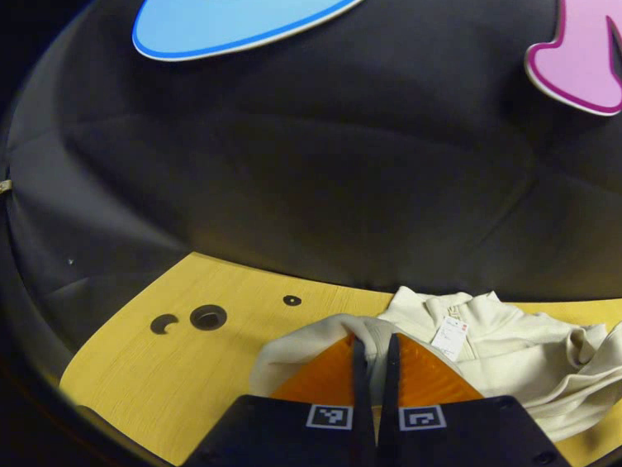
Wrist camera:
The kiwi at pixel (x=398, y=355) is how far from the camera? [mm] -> no kiwi in this image
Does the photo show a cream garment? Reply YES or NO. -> YES
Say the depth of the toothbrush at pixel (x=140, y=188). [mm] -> not in the image
